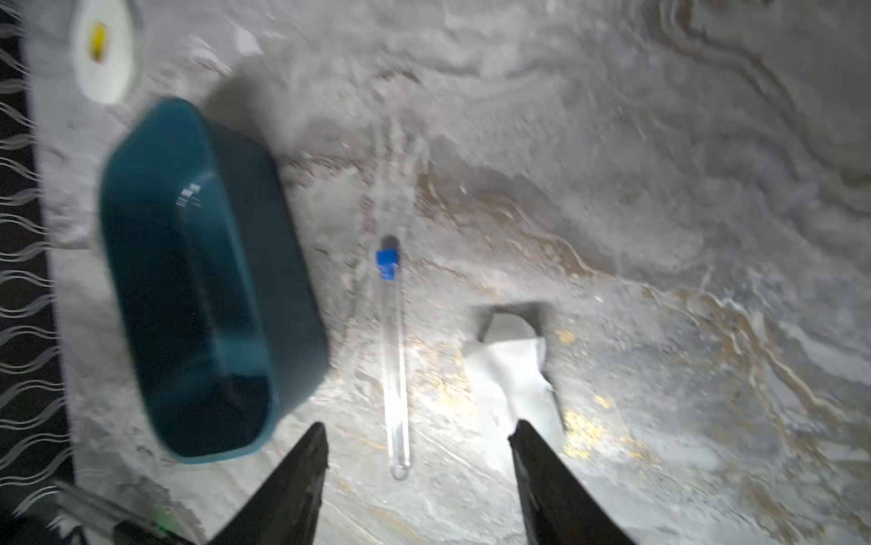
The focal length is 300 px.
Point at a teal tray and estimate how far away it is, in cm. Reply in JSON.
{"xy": [141, 211], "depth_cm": 28.1}
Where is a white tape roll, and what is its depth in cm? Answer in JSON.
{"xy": [105, 52], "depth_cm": 35.6}
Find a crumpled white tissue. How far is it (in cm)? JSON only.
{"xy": [511, 376], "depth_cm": 18.2}
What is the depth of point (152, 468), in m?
0.385
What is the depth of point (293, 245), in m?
0.251
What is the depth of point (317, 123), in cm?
24.8
